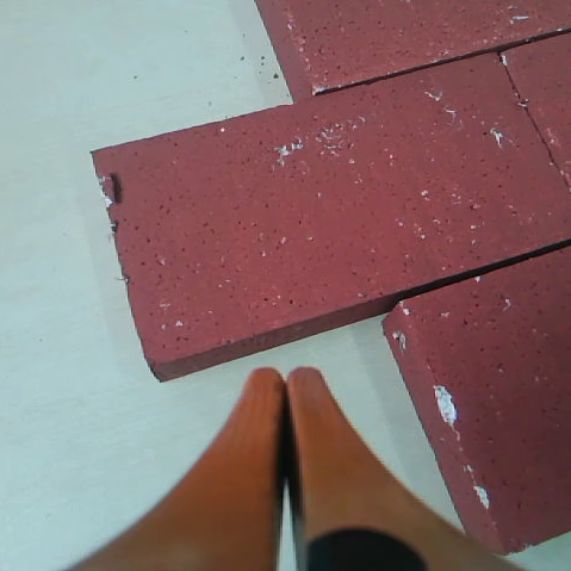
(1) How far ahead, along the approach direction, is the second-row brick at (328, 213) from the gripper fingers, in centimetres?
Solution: 18.9
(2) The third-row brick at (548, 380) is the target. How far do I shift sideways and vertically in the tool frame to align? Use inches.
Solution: right 4.9 / down 3.1
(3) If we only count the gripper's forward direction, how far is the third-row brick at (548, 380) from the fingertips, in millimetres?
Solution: 139
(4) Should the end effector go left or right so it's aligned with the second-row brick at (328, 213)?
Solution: right
